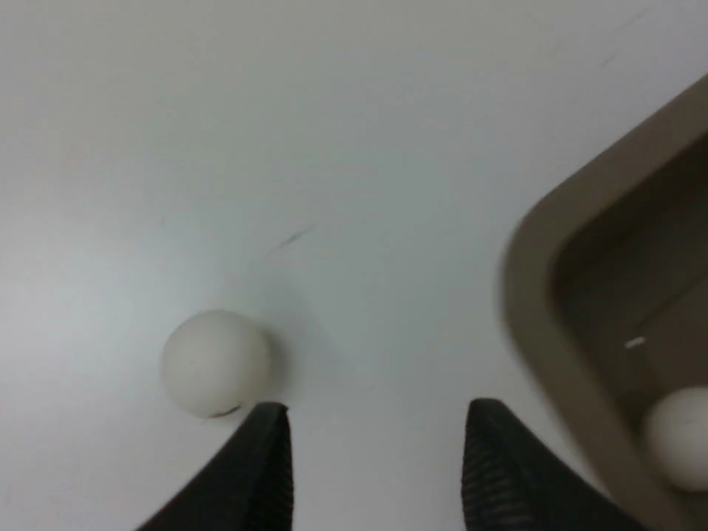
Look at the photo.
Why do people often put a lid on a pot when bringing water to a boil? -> A lid traps heat and steam, so the water boils faster.
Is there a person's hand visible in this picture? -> No, no hand is visible
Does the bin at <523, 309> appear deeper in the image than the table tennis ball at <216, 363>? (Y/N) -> N
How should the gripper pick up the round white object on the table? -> Gently, so it doesn't roll away
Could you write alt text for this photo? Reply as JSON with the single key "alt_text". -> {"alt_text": "Dark gripper fingers above a pale surface, near a white ball and a brownish container with another ball inside."}
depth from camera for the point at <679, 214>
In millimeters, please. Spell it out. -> two hundred ninety-five millimetres
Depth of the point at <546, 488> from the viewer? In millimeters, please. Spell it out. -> eighty-four millimetres
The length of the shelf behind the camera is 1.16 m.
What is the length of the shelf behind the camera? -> 1.16 m
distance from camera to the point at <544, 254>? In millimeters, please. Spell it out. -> one hundred ninety-eight millimetres
